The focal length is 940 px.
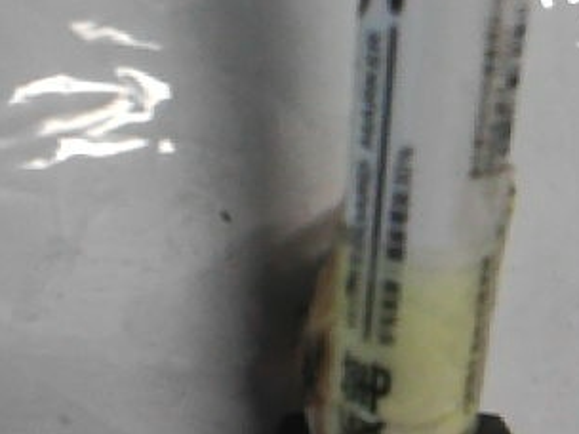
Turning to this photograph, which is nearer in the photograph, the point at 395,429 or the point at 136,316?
the point at 395,429

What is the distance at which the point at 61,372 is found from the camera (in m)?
0.109

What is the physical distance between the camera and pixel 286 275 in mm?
117

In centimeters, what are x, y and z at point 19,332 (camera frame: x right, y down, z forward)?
(-2.9, 1.3, 10.7)

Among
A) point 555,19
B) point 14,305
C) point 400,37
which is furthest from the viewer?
point 555,19

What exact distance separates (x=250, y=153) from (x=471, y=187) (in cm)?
3.8

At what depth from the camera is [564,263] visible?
13.9 cm

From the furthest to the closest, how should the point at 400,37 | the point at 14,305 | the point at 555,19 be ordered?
1. the point at 555,19
2. the point at 14,305
3. the point at 400,37

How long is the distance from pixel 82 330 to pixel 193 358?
0.52 inches

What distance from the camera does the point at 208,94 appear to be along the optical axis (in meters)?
0.109

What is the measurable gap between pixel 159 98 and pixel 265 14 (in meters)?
0.016

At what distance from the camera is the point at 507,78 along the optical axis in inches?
3.12

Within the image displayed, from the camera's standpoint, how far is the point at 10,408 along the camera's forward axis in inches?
4.26

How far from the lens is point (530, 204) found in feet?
0.436

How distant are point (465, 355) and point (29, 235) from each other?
1.91 inches

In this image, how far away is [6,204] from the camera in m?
0.103

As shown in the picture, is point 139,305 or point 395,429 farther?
point 139,305

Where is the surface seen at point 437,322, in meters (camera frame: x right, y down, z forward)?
(0.014, 0.010, 0.086)

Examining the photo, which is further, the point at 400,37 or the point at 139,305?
the point at 139,305

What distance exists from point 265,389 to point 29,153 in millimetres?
39

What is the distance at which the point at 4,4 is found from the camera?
98 millimetres

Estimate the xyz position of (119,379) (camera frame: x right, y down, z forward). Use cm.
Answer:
(-1.9, 1.9, 11.1)
